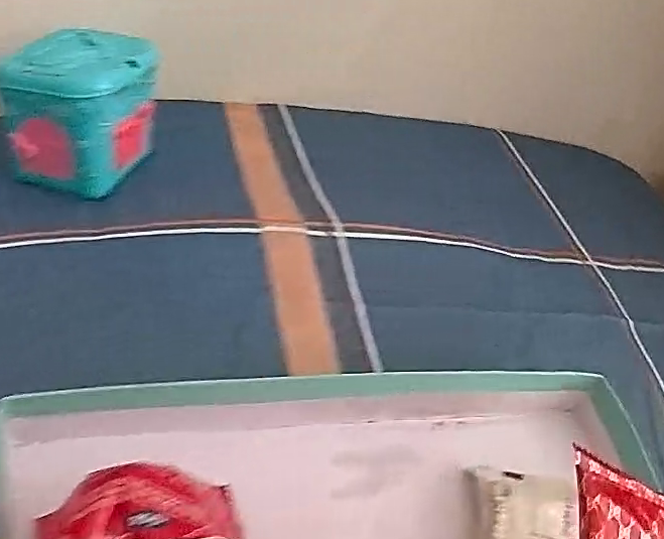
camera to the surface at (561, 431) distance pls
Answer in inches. I'd say 12.1 inches.
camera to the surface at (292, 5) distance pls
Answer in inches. I'd say 17.5 inches.
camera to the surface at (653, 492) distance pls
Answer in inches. I'd say 7.1 inches.
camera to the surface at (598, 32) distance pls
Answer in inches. I'd say 20.2 inches.
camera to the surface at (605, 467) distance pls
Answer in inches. I'd say 7.1 inches.
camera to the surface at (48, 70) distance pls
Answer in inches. I'd say 12.3 inches.
